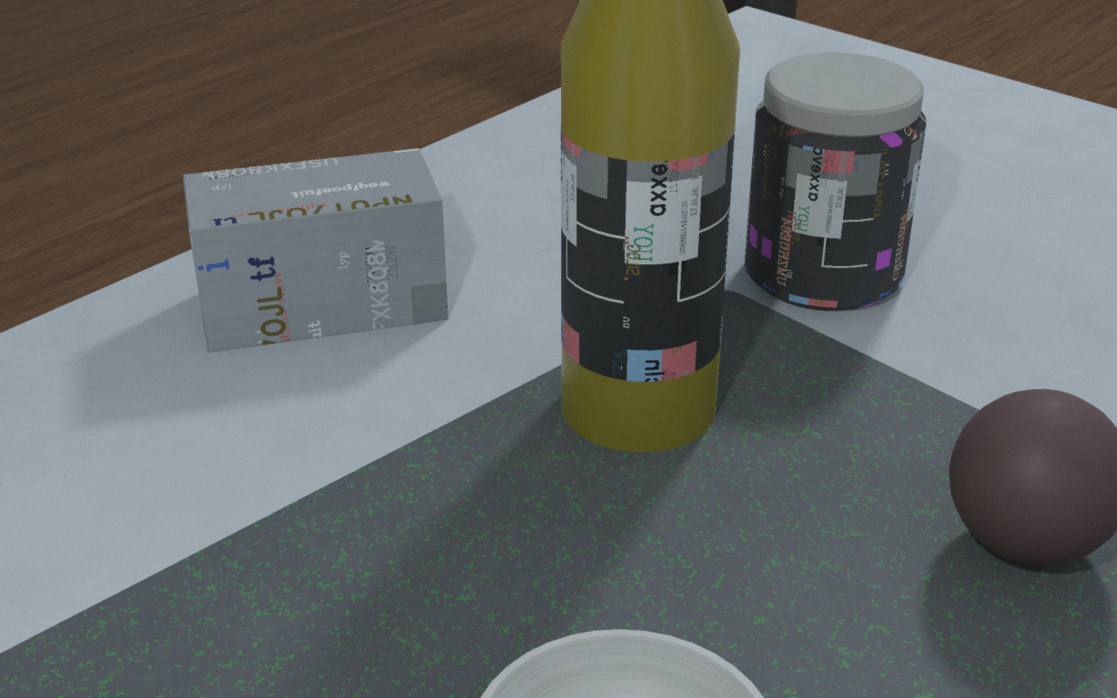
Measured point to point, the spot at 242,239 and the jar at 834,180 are 301 mm apart.
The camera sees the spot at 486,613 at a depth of 602 mm.
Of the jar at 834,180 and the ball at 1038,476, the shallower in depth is the ball.
